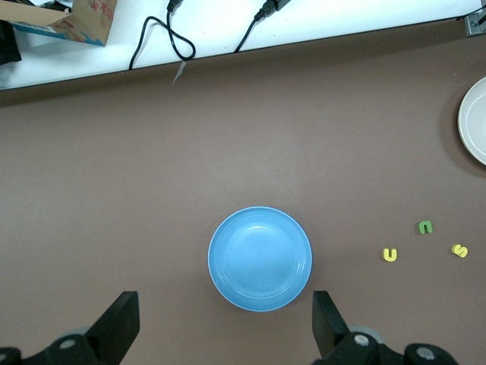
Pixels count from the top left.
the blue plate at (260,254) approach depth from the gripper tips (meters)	0.405
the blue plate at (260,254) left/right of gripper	right
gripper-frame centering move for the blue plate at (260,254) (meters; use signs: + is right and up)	[0.040, -0.108]
